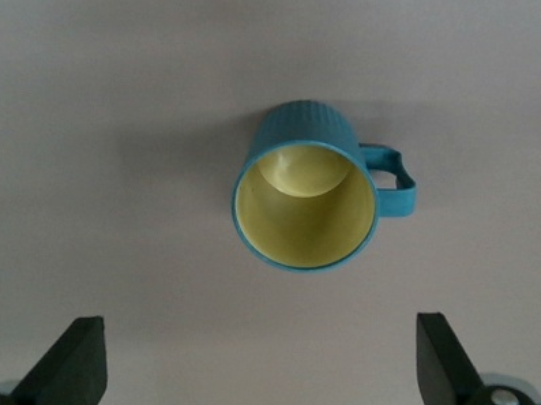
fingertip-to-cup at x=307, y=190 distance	23 centimeters
